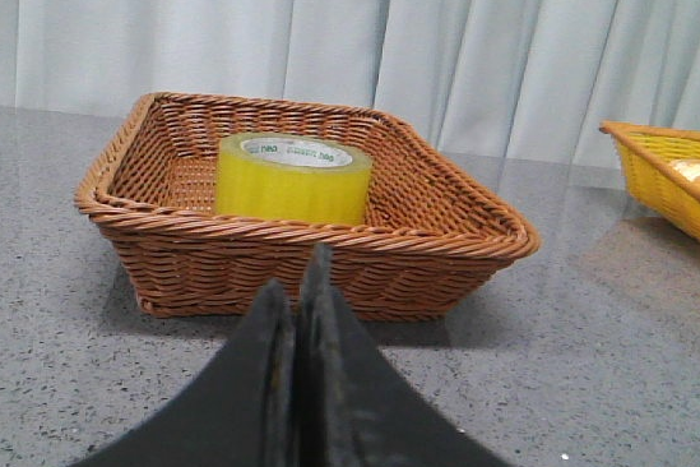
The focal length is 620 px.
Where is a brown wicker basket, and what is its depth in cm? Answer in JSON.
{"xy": [431, 245], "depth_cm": 30.2}
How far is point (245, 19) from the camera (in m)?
0.744
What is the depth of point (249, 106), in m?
0.604
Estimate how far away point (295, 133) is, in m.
0.612
